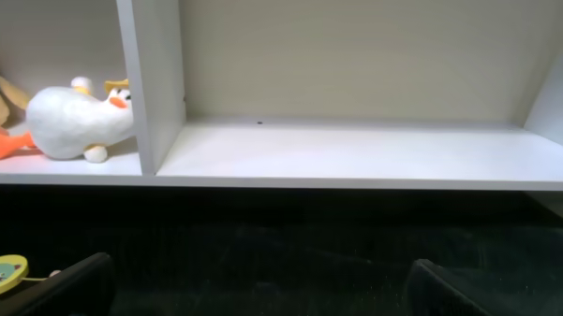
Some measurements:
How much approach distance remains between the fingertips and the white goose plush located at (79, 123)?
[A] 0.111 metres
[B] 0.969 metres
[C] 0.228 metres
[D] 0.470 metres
C
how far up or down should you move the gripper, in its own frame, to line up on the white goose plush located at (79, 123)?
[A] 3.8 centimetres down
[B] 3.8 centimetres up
A
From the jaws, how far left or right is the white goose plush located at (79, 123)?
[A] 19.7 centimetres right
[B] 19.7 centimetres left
B
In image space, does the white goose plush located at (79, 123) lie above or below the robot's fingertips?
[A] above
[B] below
A
